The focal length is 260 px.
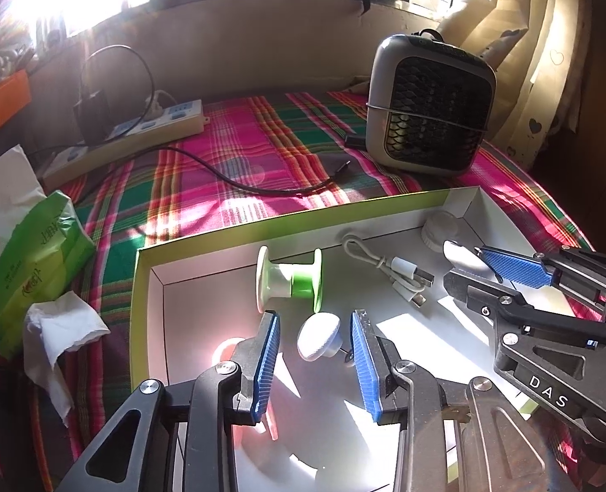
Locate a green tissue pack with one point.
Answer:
(22, 255)

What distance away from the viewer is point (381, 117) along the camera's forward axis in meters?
0.20

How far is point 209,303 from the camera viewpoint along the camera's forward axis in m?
0.14

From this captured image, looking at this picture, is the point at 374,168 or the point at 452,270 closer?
the point at 452,270

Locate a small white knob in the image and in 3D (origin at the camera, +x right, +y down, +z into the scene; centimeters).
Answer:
(318,337), at (0.7, 4.0, 10.7)

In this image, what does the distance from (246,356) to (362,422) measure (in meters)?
0.07

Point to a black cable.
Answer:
(244, 187)

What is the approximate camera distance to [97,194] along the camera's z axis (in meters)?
0.21

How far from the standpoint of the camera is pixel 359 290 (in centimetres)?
14.8

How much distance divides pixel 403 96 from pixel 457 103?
0.165 feet

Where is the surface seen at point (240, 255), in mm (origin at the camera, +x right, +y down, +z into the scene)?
(-36, 5, 147)

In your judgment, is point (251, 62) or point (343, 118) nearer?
point (343, 118)

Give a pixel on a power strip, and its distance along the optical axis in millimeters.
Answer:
(145,127), 257 millimeters

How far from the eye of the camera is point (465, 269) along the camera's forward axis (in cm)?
13.0

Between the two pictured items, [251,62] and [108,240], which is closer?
[108,240]

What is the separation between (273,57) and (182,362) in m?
0.48

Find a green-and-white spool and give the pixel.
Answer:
(291, 281)

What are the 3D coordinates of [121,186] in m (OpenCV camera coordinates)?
(-0.190, -0.063, 0.218)

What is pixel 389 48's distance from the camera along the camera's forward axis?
0.15m

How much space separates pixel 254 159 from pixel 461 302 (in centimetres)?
21.5

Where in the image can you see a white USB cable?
(394, 266)

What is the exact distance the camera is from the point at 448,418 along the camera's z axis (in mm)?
59

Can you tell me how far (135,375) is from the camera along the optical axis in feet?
0.27
